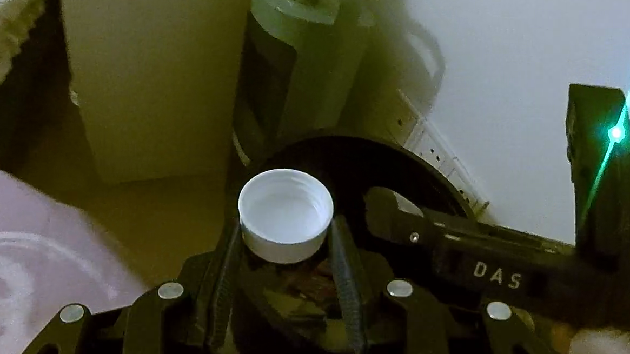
Turn the image upside down: which of the pale green cylinder at (293,56) or the white bottle cap at (285,218) would now appear lower?
Options: the white bottle cap | the pale green cylinder

the pale green cylinder

Once the picture is rotated 180 degrees, which would have the smaller top-origin y pixel value, the pale green cylinder at (293,56) or the white bottle cap at (285,218)?
Options: the pale green cylinder | the white bottle cap

the white bottle cap

